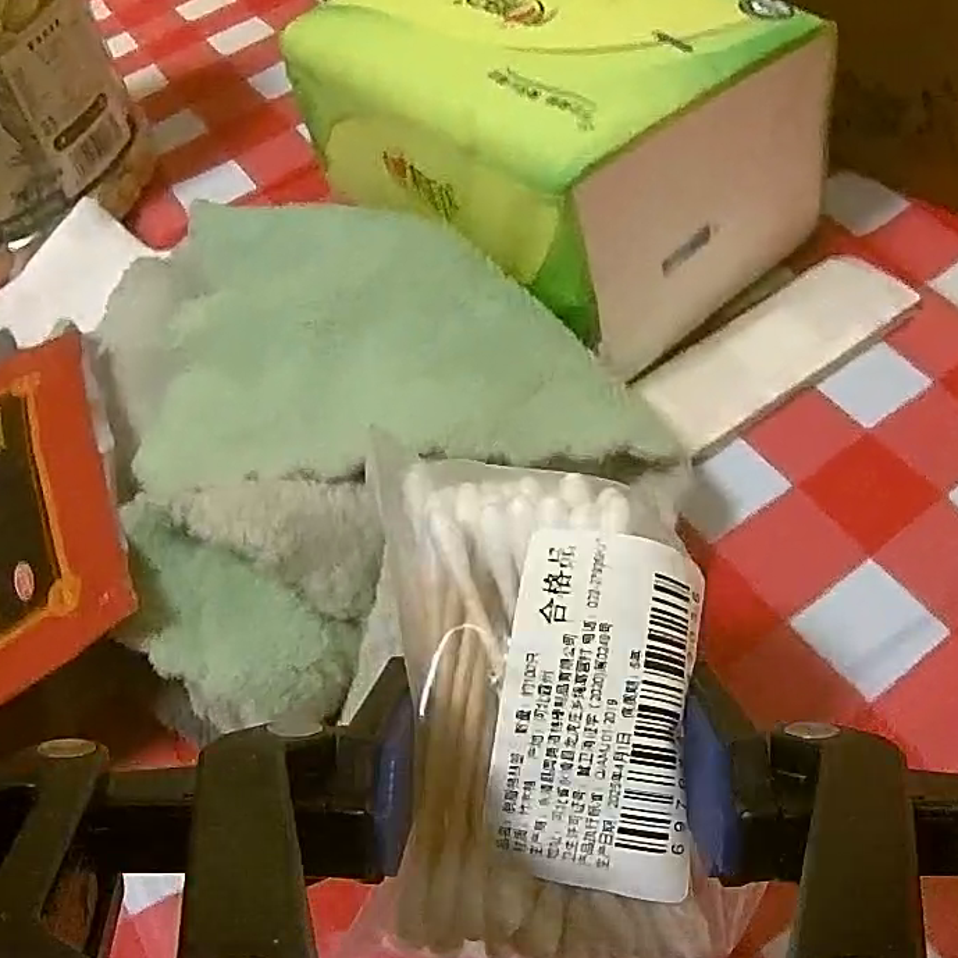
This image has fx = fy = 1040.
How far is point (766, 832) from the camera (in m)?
0.09
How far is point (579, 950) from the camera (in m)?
0.12
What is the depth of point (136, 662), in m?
0.24
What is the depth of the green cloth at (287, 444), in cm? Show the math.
Actual size ≈ 10.8 cm
Edges: (131, 549), (521, 289)
Size in the image = sqrt((521 - 131)^2 + (549 - 289)^2) = 469 px
Distance = focal length * actual size / size in the image = 1040 * 10.8 / 469 = 23.9 cm
